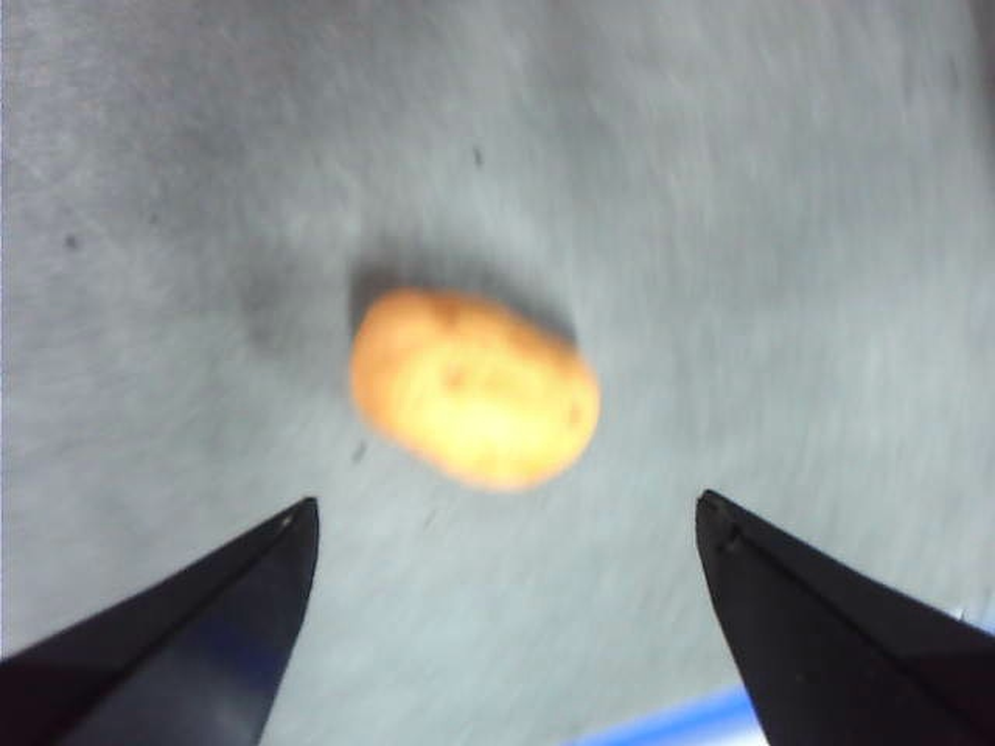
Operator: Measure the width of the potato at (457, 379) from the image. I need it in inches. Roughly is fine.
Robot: My estimate is 2 in.
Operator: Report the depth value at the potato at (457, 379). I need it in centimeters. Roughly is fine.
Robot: Approximately 23 cm.
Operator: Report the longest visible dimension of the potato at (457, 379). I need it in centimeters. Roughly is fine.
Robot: Approximately 9 cm.
